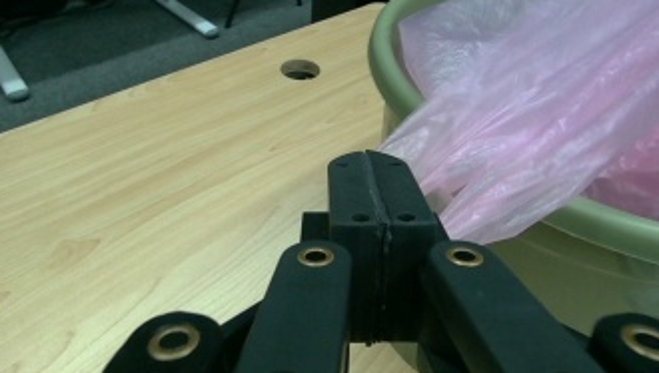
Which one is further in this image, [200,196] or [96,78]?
[96,78]

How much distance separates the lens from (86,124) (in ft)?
1.423

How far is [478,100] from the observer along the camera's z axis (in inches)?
5.36

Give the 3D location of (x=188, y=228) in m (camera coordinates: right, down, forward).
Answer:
(-0.115, 0.034, 0.355)

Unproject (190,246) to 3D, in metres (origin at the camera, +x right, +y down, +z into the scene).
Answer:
(-0.110, 0.047, 0.342)

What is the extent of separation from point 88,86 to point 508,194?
5.741 feet

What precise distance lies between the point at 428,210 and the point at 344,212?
0.054ft

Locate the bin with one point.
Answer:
(604, 244)

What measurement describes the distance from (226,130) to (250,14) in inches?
70.68

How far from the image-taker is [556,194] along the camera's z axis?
0.120m

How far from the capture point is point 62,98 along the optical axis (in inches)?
59.00

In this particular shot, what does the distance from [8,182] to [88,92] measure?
1.342m

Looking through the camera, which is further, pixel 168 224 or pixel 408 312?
pixel 168 224

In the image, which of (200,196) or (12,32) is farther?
(12,32)

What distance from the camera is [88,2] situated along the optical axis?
1.999 meters

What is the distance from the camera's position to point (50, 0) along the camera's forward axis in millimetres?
1877

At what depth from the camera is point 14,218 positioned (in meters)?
0.347

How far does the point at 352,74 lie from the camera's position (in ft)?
1.773
